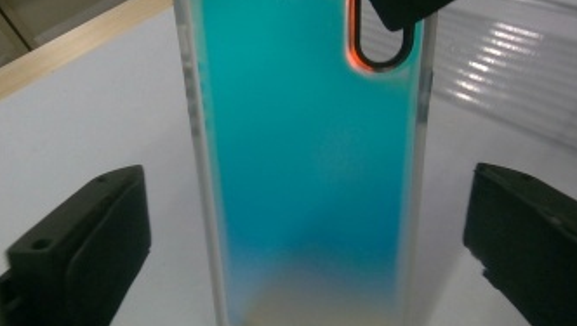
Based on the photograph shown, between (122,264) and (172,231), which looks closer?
(122,264)

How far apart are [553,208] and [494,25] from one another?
0.25 meters

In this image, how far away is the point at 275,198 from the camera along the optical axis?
12.5 cm

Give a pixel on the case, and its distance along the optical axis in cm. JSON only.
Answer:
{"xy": [310, 151], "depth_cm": 11.8}

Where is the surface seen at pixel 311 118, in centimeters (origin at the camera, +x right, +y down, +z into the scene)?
(0.7, -1.3, 11.4)

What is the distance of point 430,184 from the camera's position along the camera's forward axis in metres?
0.20

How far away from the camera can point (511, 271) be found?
0.08m

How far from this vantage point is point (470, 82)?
0.798 feet

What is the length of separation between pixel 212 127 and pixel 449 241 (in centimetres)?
12.7

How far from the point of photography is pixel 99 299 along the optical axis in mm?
74

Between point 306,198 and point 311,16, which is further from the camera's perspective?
point 306,198

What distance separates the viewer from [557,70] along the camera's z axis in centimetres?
24.0

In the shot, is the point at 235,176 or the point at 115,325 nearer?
the point at 235,176

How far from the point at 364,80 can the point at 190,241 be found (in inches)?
5.19

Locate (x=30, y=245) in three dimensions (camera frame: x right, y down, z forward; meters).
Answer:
(-0.044, 0.014, 0.062)

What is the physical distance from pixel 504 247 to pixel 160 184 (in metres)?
0.19

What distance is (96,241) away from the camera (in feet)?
0.24

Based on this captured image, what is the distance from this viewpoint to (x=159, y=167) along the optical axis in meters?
0.23
